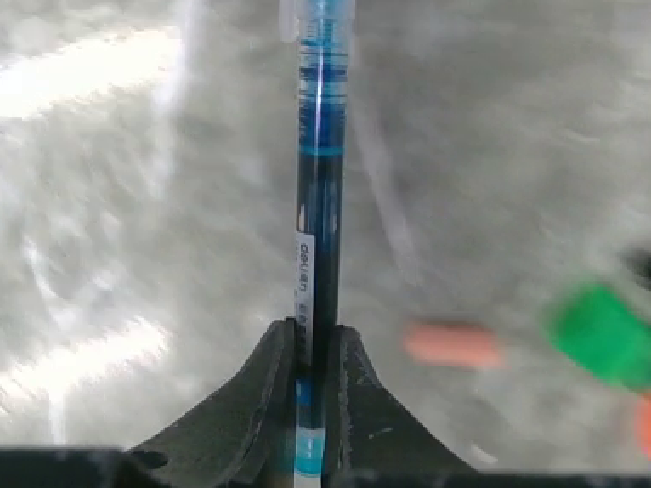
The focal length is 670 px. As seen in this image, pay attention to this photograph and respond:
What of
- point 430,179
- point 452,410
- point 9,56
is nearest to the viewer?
point 9,56

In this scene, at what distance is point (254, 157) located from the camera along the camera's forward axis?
205mm

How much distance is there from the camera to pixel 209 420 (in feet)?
0.294

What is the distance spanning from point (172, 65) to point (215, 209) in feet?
0.145

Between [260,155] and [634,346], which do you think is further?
[634,346]

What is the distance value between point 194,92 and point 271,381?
117 millimetres

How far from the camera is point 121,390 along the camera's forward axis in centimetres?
21.9

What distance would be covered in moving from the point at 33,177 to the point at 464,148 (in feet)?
0.432

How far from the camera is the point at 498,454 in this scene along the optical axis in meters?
0.247

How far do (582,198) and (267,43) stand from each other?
0.116 metres

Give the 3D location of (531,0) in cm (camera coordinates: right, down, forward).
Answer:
(6.3, -7.5, 20.4)

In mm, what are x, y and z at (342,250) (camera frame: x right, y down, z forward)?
(6, 2, 216)

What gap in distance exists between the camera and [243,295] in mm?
216

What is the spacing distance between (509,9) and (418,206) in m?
0.066

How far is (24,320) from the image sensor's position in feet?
0.682

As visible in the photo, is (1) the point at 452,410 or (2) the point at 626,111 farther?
(1) the point at 452,410

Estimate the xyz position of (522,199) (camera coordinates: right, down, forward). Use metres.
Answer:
(0.066, -0.015, 0.221)

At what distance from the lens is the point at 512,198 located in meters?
0.220

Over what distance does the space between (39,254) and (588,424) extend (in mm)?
204

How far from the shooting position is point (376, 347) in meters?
0.228

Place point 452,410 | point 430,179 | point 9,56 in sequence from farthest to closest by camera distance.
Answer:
point 452,410 > point 430,179 > point 9,56

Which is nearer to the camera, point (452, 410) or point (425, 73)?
point (425, 73)

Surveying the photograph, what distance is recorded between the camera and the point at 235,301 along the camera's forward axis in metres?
0.216
